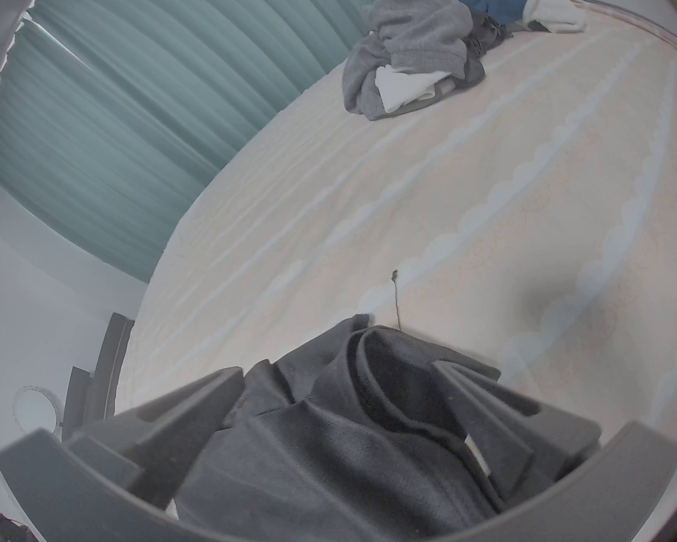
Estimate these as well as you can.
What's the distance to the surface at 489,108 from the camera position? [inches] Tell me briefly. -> Roughly 6.0 inches from the viewpoint.
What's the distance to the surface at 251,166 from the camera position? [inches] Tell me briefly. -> Roughly 22.5 inches from the viewpoint.
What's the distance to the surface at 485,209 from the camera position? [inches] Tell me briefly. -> Roughly 4.8 inches from the viewpoint.
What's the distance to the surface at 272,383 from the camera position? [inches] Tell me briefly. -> Roughly 5.1 inches from the viewpoint.
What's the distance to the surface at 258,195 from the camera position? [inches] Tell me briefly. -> Roughly 15.1 inches from the viewpoint.
